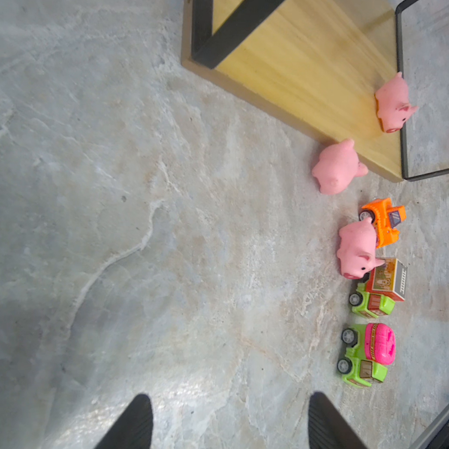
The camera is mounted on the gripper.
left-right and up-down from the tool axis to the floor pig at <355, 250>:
11 cm right; 3 cm down
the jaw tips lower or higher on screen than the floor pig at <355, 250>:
lower
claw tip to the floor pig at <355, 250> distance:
19 cm
